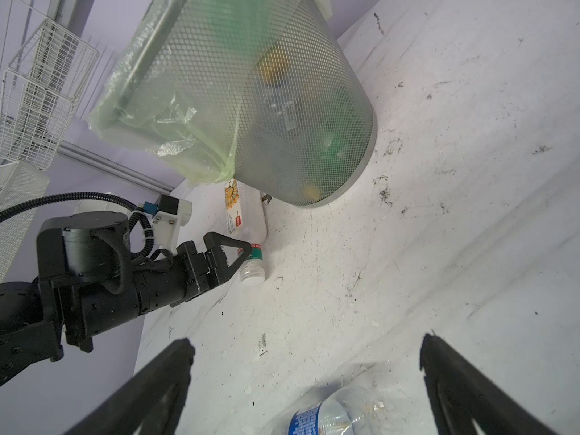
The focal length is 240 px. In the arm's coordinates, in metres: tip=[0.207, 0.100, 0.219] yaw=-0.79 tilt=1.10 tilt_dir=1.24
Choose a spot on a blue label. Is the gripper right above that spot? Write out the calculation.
Blue label: at (304, 422)
Where the gripper would land: (448, 347)
Gap right in the image ≈ -0.134 m
Gap up in the image ≈ -0.064 m
Image right, in the arm's axes = (cos(yaw), sin(yaw)) = (cos(-0.79), sin(-0.79)) = (0.704, -0.710)
Image up, in the arm's axes = (-sin(yaw), cos(yaw)) = (0.710, 0.704)
Move = gap right × image right + gap up × image up = -0.134 × (0.704, -0.710) + (-0.064) × (0.710, 0.704) = (-0.140, 0.050) m
New position = tip + move = (0.207, 0.100) + (-0.140, 0.050) = (0.067, 0.150) m
Length of the move = √((-0.140)² + 0.050²) = 0.149 m
Lined up (within 0.02 m)? 0.149 ≥ 0.02, so no
